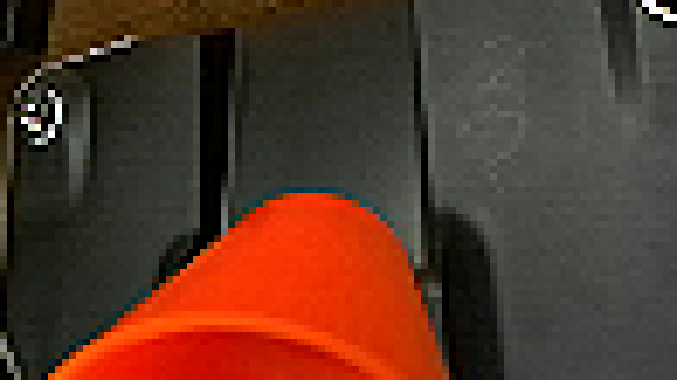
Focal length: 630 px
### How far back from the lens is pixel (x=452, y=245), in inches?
16

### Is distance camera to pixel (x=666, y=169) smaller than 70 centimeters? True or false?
True

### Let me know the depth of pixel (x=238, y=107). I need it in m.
0.57

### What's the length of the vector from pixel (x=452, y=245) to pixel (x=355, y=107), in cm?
16

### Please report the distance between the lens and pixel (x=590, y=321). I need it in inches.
15

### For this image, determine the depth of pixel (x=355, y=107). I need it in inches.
20

